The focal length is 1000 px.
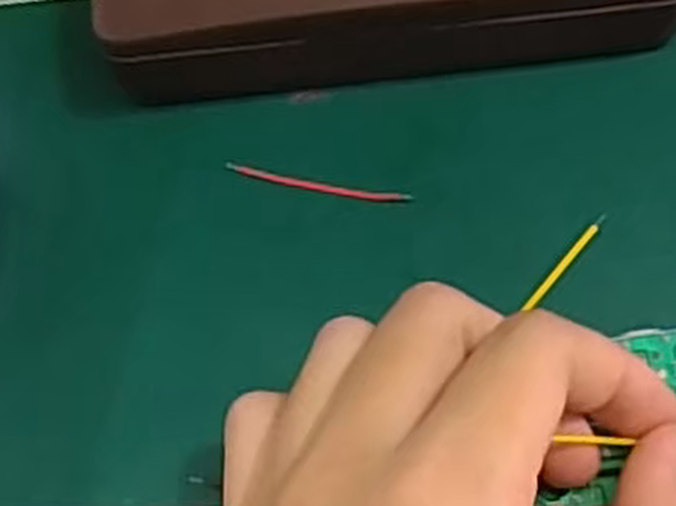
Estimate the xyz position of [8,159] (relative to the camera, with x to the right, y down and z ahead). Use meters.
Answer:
(-0.088, -0.025, 0.272)

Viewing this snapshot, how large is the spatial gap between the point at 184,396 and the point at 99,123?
0.086 m

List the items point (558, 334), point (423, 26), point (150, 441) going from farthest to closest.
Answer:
point (423, 26), point (150, 441), point (558, 334)

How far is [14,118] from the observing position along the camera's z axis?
0.915ft

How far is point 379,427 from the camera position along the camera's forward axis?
0.549 ft

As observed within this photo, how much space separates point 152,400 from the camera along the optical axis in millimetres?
231

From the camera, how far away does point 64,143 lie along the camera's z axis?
27.3 centimetres

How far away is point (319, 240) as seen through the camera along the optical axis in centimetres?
24.8

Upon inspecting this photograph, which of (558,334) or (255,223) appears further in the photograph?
(255,223)

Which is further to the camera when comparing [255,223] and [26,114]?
[26,114]

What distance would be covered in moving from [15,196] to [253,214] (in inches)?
2.52

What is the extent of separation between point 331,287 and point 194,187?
0.154 feet

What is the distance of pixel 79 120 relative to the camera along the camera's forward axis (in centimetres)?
27.7

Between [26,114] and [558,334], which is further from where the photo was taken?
[26,114]

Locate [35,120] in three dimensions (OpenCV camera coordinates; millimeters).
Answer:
(-83, -36, 277)

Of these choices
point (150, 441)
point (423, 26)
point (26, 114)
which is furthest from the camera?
point (26, 114)

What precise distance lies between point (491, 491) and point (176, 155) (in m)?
0.145

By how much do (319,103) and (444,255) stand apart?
0.187 ft

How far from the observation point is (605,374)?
0.603ft

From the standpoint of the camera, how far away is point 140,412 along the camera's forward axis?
0.231 metres

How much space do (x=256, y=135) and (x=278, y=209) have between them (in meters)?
0.025

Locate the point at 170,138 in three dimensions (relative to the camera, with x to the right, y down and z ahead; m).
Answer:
(-0.044, -0.031, 0.268)

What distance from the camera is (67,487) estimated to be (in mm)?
225
